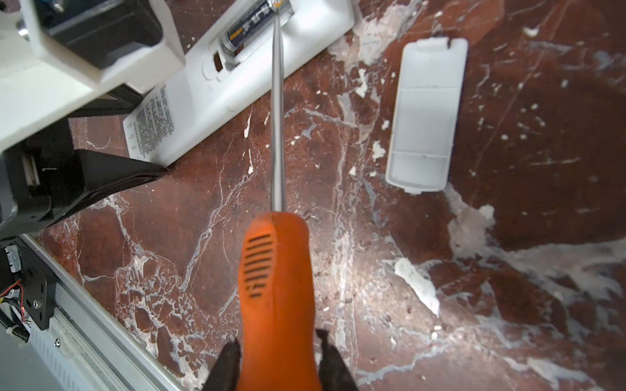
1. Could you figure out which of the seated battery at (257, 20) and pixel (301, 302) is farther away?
seated battery at (257, 20)
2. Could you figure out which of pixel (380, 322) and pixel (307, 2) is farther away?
pixel (380, 322)
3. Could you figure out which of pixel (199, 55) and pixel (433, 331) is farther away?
pixel (199, 55)
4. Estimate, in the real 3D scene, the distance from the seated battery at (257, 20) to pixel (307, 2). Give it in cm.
3.1
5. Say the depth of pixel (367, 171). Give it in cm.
15.4
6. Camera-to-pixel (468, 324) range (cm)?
14.1
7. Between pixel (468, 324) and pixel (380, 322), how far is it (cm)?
3.8
